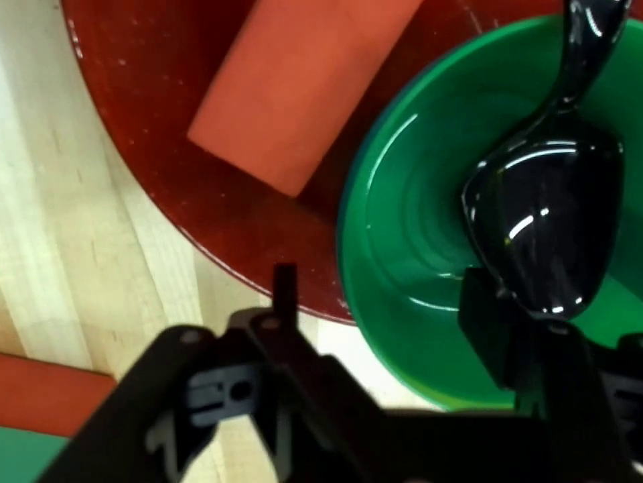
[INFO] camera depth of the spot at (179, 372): 0.10 metres
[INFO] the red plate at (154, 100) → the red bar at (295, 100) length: 0.05 metres
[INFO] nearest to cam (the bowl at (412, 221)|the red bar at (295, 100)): the red bar
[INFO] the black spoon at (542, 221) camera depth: 0.16 metres
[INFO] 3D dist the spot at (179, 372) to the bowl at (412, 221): 0.10 metres
